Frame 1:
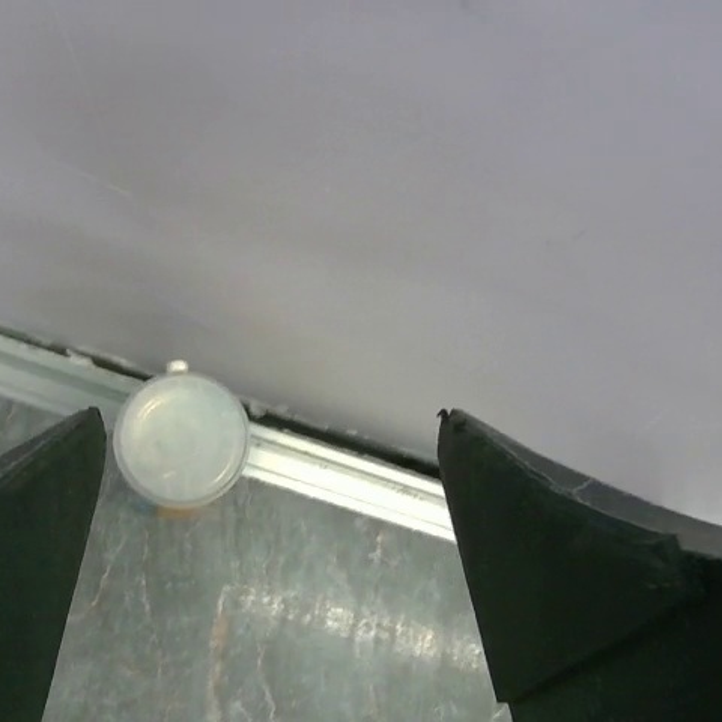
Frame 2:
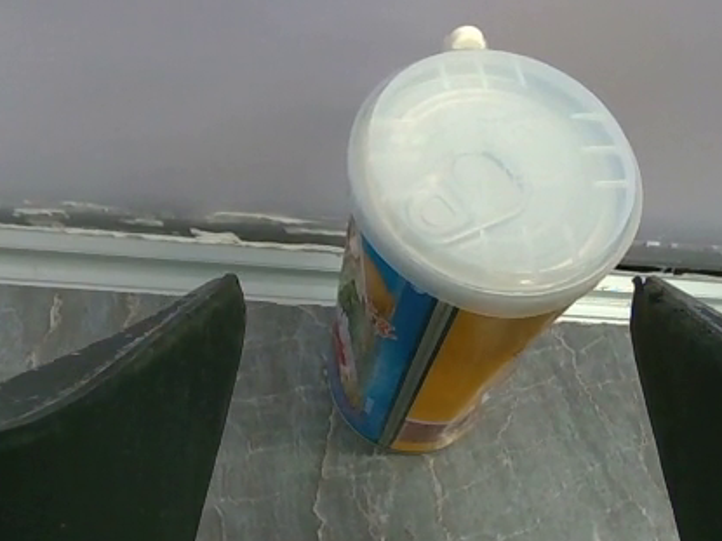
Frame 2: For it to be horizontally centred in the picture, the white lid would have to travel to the left.
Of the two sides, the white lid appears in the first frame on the left.
